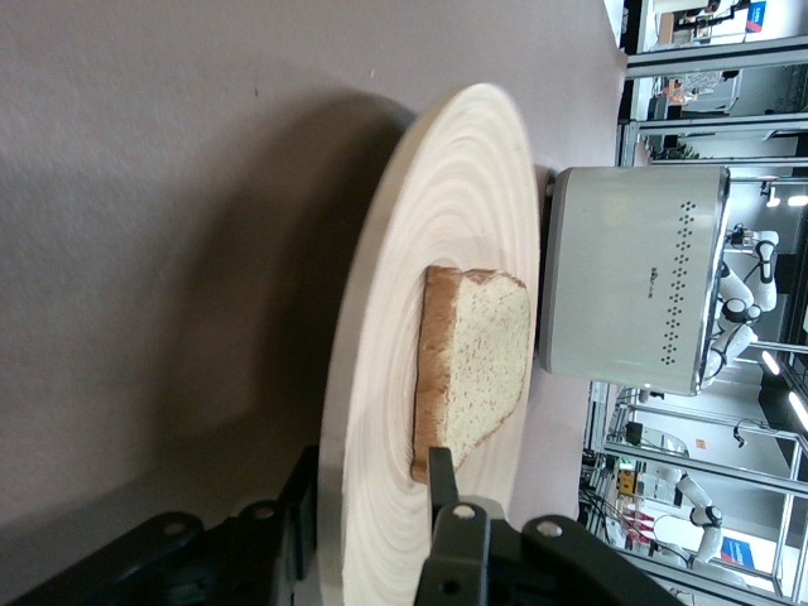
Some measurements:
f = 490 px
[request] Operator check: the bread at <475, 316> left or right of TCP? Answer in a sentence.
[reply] For alignment with the bread at <475, 316>, the direction of travel is right.
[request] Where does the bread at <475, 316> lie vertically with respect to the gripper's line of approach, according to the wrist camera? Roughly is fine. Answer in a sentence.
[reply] The up/down move of the end effector in its own frame that lines it up with the bread at <475, 316> is 5 centimetres up.
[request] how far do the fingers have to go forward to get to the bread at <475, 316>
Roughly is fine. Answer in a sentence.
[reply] The bread at <475, 316> lies ahead of the gripper tips, along the gripper axis, by 10 centimetres.
